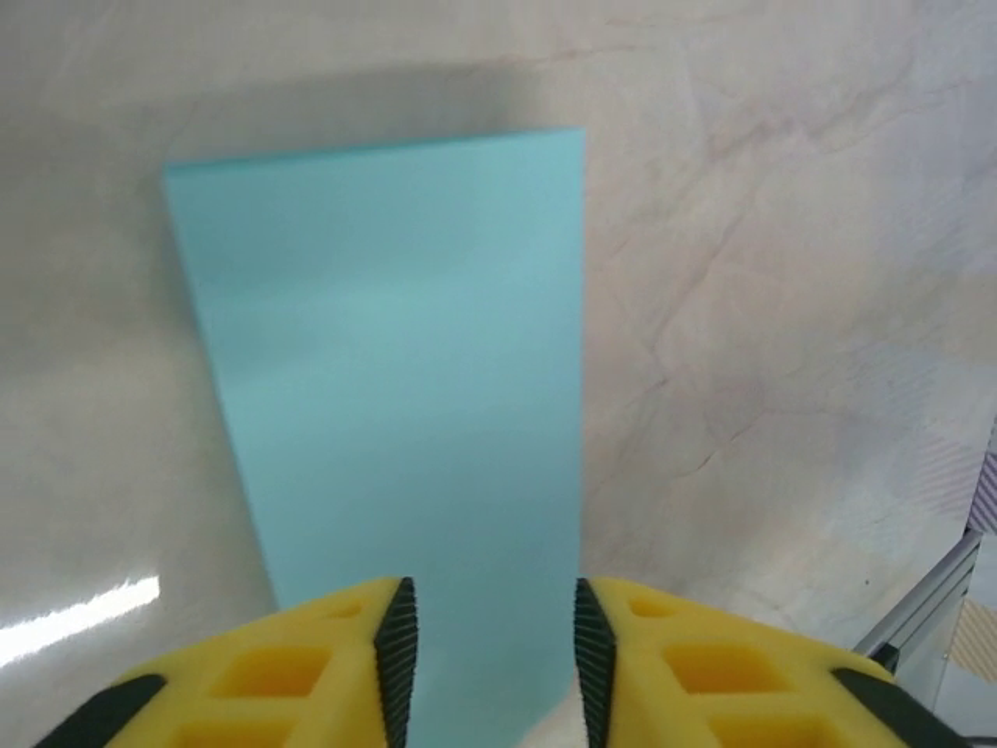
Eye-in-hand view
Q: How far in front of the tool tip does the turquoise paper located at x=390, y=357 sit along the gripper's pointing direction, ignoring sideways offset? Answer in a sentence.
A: Moving straight along its axis, the tool tip reaches the level of the turquoise paper located at x=390, y=357 after 2.3 in.
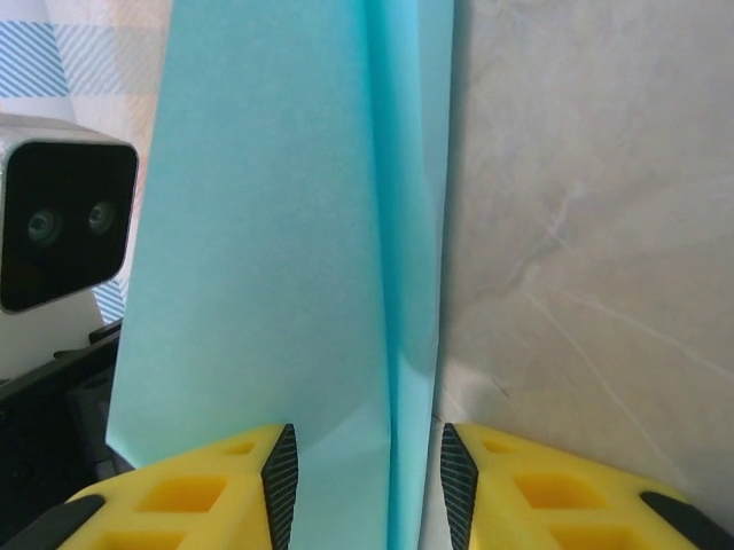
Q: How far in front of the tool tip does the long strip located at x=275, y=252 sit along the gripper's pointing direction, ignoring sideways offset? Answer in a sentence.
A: Moving straight along its axis, the tool tip reaches the level of the long strip located at x=275, y=252 after 0.5 in.
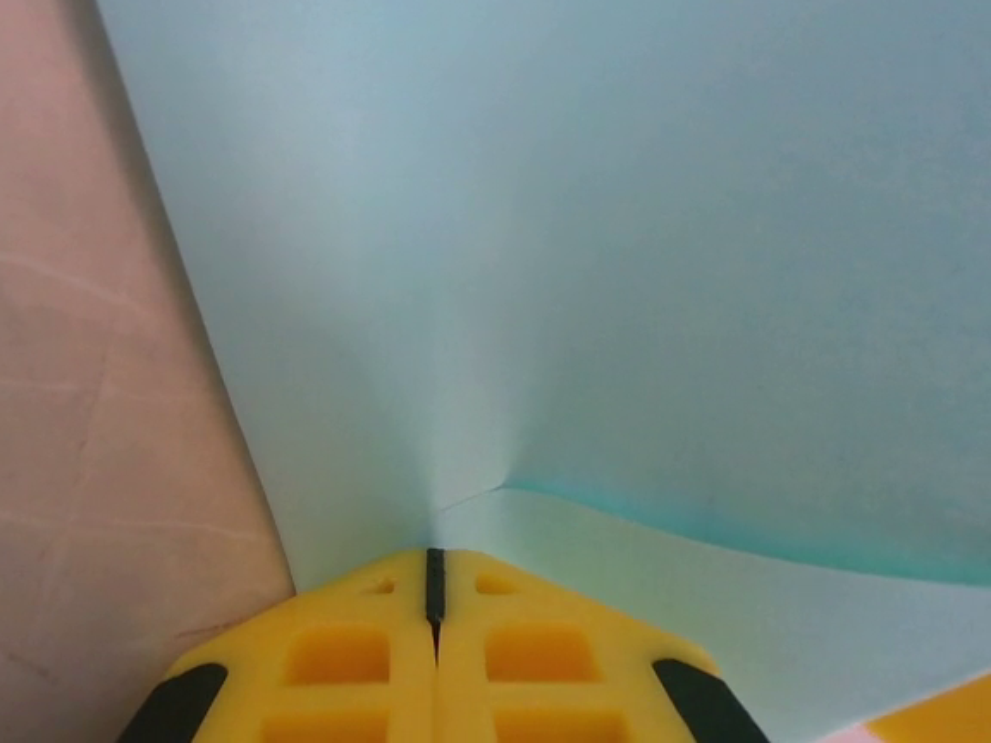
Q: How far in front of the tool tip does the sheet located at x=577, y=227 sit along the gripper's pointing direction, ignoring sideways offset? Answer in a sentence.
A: Moving straight along its axis, the tool tip reaches the level of the sheet located at x=577, y=227 after 0.5 in.
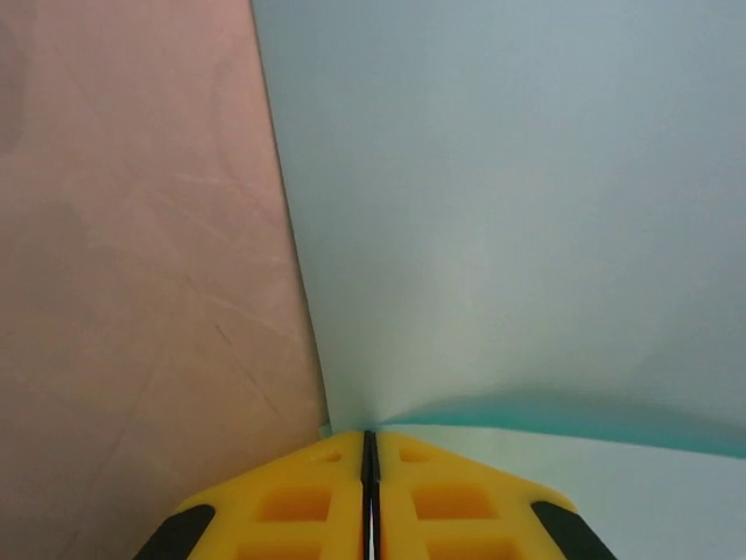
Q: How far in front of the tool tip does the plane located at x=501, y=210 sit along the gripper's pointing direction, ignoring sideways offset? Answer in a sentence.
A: Moving straight along its axis, the tool tip reaches the level of the plane located at x=501, y=210 after 0.6 in.
